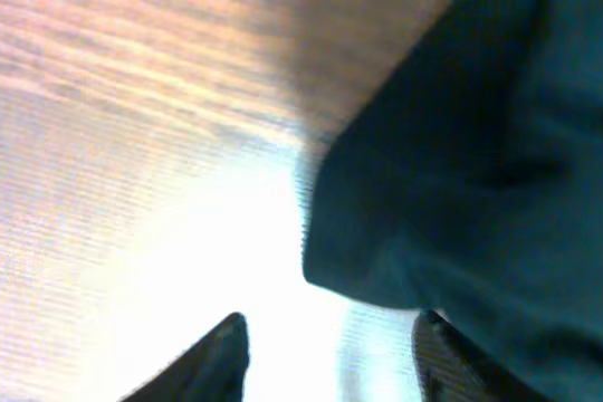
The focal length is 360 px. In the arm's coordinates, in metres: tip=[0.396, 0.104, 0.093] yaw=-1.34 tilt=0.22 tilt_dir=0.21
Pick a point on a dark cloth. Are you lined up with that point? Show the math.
Dark cloth: pixel (500, 204)
Where the gripper would land: (330, 221)
Error right in the picture ≈ 0.088 m
Error up in the picture ≈ 0.011 m
Picture right, in the arm's axes = (cos(yaw), sin(yaw)) = (cos(-1.34), sin(-1.34)) = (0.229, -0.973)
Picture up, in the arm's axes = (-sin(yaw), cos(yaw)) = (0.973, 0.229)
Move = error right × picture right + error up × picture up = 0.088 × (0.229, -0.973) + 0.011 × (0.973, 0.229) = (0.031, -0.083) m
New position = tip + move = (0.396, 0.104) + (0.031, -0.083) = (0.427, 0.021) m
Distance to move = √(0.031² + (-0.083)²) = 0.089 m
Lined up (within 0.02 m)? 0.089 ≥ 0.02, so no
